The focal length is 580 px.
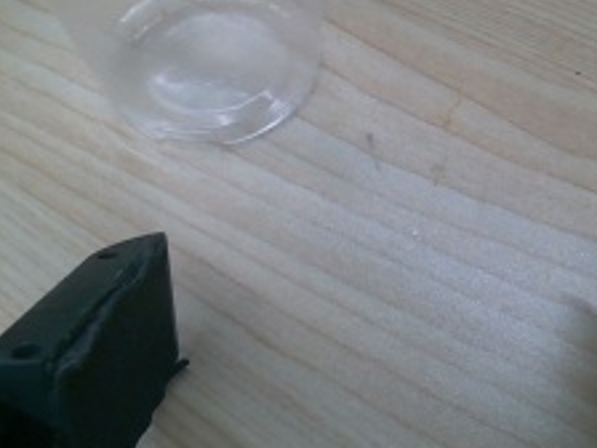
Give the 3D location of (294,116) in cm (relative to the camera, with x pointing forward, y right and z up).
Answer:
(12.8, -0.1, 2.4)

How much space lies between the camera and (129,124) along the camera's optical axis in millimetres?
130

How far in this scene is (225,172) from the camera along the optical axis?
12.2cm

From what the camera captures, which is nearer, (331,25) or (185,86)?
(185,86)

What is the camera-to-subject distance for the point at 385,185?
118mm

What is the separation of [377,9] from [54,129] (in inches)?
3.18

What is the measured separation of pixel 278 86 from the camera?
12.0 centimetres

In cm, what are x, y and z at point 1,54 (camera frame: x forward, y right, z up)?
(14.3, -7.0, 4.0)

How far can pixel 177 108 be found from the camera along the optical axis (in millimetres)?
119

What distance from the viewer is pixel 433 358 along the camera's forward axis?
0.100 meters

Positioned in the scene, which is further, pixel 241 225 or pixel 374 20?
pixel 374 20

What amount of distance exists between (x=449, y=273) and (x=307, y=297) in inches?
1.06

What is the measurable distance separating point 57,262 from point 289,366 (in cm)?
4.9

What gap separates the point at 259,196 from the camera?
119 millimetres

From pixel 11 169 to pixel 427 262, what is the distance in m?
0.088

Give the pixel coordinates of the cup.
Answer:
(201, 49)

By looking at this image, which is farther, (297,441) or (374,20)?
(374,20)

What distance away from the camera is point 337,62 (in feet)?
0.442
